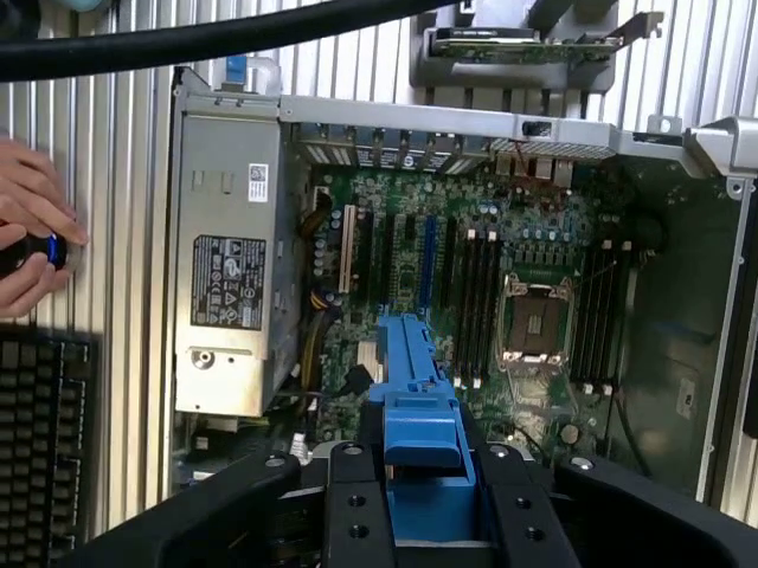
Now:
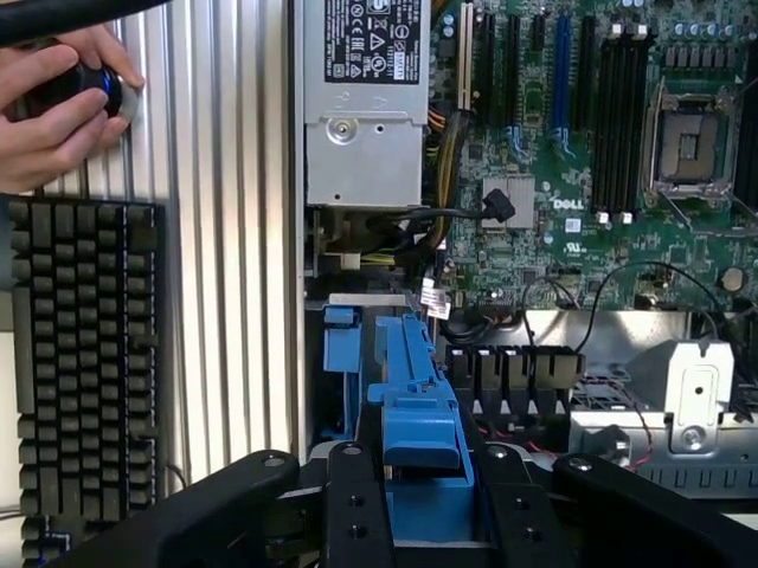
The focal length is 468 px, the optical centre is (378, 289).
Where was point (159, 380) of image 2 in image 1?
[83, 487]
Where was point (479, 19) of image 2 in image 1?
[360, 217]
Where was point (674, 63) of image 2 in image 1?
[522, 259]
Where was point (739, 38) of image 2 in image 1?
[578, 240]
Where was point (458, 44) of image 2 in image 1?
[342, 236]
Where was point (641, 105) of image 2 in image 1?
[496, 289]
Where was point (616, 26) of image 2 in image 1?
[471, 231]
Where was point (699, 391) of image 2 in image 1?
hidden
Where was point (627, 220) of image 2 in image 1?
[477, 385]
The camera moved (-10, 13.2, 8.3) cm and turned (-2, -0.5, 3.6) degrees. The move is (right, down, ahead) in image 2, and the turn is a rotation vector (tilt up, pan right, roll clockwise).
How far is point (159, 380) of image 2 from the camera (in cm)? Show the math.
Match in image 1: (83, 487)
Lens distortion: small
Corrected for the turn = (83, 487) rotated by (2, 0.5, -3.6) degrees = (105, 485)
Shift in y = 485 - 380 = 105 px
Pixels from centre = 485 - 289 = 196 px
Depth = (focal length · move down - pixels from centre · move ahead) / shift = (468 · 13.2 - 196 · 8.3) / 105 = (6177.6 - 1626.8) / 105 = 4550.8 / 105 = 43.3 cm
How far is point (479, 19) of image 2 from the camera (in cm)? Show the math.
Match in image 1: (360, 217)
Lens distortion: small
Corrected for the turn = (360, 217) rotated by (2, 0.5, -3.6) degrees = (359, 201)
Shift in y = 201 - 19 = 182 px
Pixels from centre = 201 - 289 = -88 px
Depth = (focal length · move down - pixels from centre · move ahead) / shift = (468 · 13.2 - (-88) · 8.3) / 182 = (6177.6 - (-730.4)) / 182 = 6908 / 182 = 38.0 cm
